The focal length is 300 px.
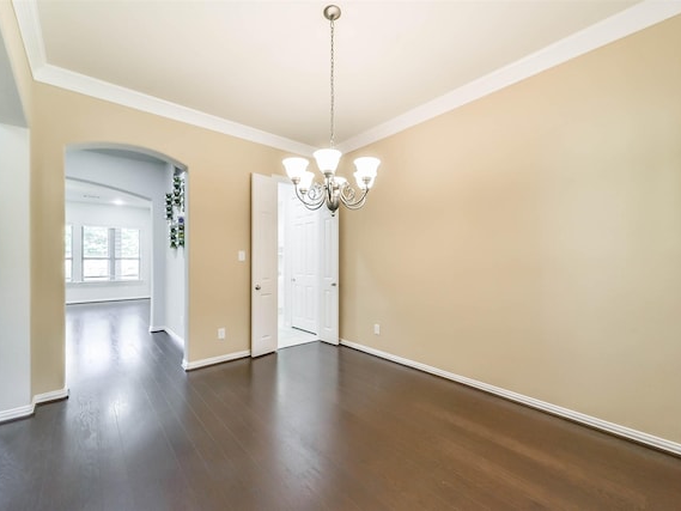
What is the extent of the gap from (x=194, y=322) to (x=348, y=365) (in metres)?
1.93

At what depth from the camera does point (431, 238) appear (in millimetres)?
3421

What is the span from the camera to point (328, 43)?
2.40 m

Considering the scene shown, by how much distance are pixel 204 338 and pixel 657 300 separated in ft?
13.8

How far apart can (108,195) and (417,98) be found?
25.7 feet

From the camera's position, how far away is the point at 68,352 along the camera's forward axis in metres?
3.99

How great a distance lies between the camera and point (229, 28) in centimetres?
224

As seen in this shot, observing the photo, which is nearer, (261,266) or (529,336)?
(529,336)

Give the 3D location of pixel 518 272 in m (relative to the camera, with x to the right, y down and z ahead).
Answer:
(1.63, 0.15, 2.73)

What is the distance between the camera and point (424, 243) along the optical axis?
138 inches

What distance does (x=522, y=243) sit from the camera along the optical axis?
8.91 ft

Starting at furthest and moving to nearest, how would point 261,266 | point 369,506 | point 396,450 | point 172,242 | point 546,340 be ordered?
point 172,242, point 261,266, point 546,340, point 396,450, point 369,506

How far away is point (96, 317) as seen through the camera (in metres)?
6.24

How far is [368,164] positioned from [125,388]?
3209 mm

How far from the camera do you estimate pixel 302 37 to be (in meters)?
2.33

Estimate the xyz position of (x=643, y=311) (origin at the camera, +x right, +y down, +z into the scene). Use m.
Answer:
(2.16, 0.40, 2.14)

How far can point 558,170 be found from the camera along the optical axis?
251 centimetres

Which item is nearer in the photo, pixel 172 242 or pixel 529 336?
pixel 529 336

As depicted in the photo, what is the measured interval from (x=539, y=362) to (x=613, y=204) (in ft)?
4.61

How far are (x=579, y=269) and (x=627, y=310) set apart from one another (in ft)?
1.31

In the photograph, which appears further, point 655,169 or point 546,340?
point 546,340

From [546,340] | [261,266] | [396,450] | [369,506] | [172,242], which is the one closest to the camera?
[369,506]

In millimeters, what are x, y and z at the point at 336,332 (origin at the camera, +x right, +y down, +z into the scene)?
(-59, 1165, 4523)
